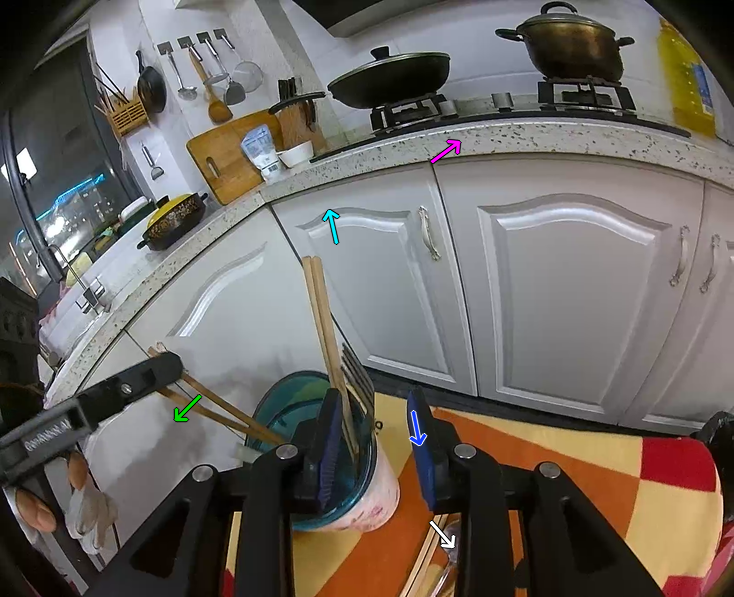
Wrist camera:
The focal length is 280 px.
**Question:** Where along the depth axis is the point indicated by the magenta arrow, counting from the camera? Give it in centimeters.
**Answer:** 31.1 cm

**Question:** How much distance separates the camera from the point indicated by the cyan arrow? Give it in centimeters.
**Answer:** 57.2 cm

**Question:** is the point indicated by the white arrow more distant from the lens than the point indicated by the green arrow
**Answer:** no

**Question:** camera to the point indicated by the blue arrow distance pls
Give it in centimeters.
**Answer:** 9.1 cm

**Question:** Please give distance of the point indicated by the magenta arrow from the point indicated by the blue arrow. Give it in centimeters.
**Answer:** 37.7 cm

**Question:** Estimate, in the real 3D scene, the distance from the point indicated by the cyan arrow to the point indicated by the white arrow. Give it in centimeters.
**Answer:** 60.9 cm

